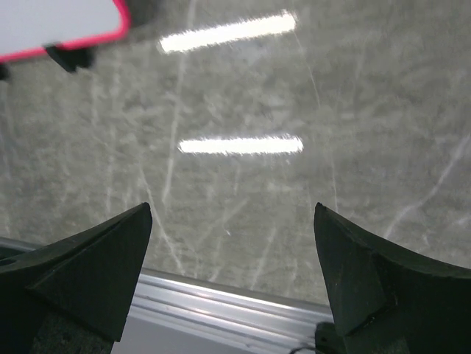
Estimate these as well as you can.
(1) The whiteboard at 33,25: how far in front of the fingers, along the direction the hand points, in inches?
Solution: The whiteboard at 33,25 lies ahead of the gripper tips, along the gripper axis, by 7.2 in.
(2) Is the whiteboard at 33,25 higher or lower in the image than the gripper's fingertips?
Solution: The whiteboard at 33,25 is higher in the image.
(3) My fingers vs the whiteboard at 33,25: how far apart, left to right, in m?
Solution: The left-right offset of the whiteboard at 33,25 with respect to the end effector is 0.181 m left.
